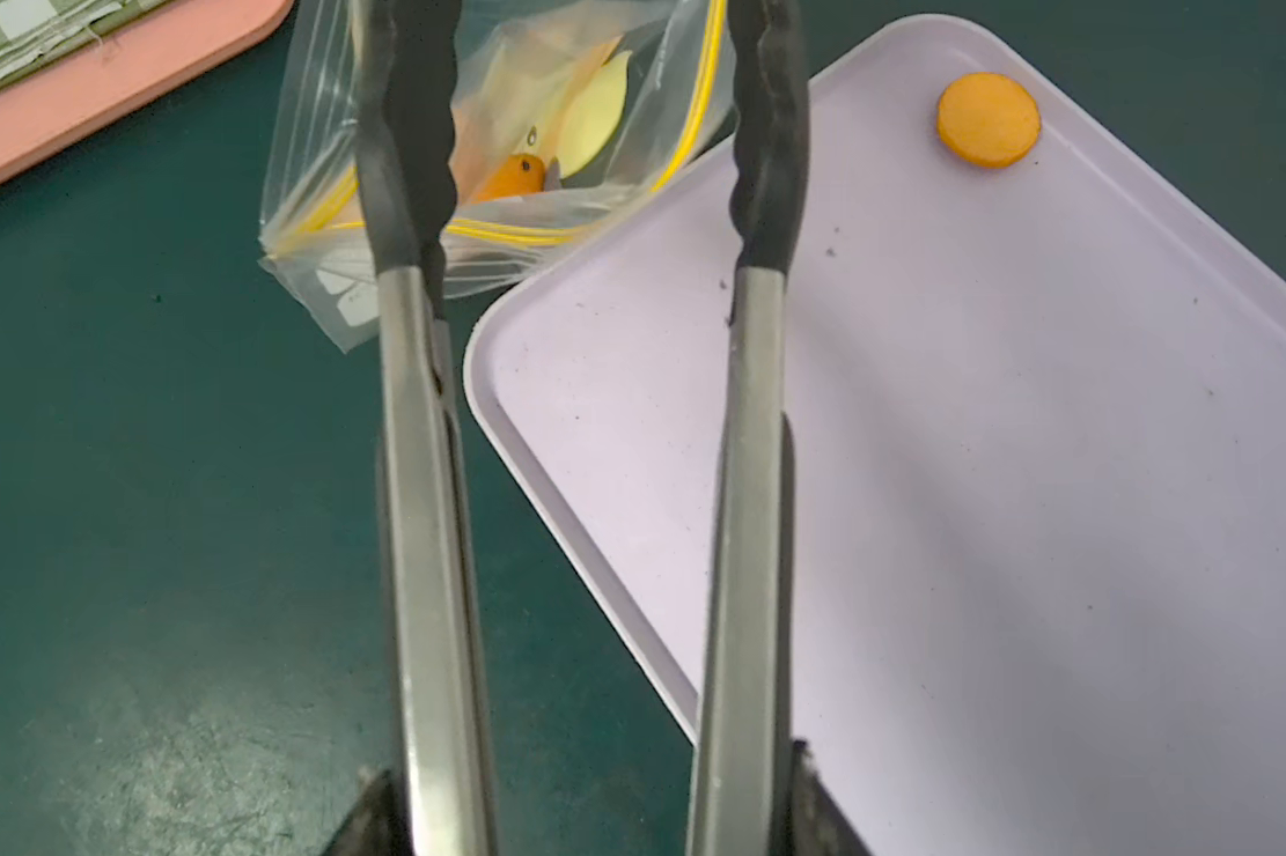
Question: Would turning the camera right reduce the error in centring the round orange cookie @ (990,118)?
Answer: yes

Question: Suppose the image is cut in two down the middle and only the left piece is saved. Is the round orange cookie in the saved piece?
Answer: no

